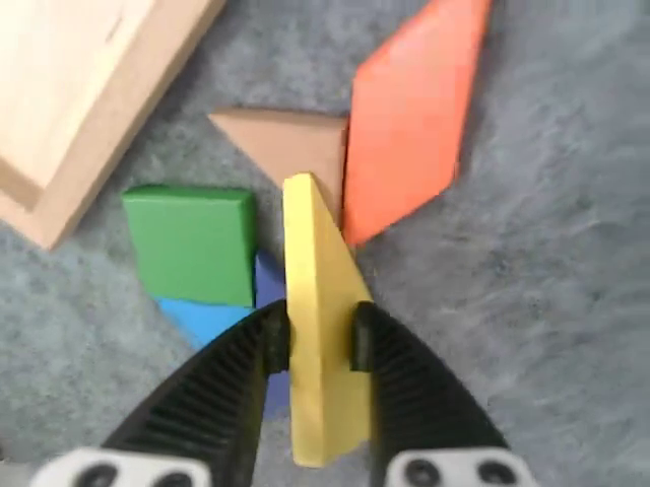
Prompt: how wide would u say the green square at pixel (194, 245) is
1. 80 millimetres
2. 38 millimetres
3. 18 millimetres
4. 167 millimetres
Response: 2

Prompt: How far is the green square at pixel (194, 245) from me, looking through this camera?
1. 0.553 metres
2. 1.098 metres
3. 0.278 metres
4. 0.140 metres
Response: 4

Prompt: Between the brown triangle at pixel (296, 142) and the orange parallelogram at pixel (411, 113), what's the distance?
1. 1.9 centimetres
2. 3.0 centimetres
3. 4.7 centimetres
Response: 2

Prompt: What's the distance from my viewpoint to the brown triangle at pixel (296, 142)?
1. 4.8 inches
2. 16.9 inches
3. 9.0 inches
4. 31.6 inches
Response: 1

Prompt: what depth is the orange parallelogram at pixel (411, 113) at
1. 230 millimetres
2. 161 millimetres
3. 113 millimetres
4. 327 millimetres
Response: 3

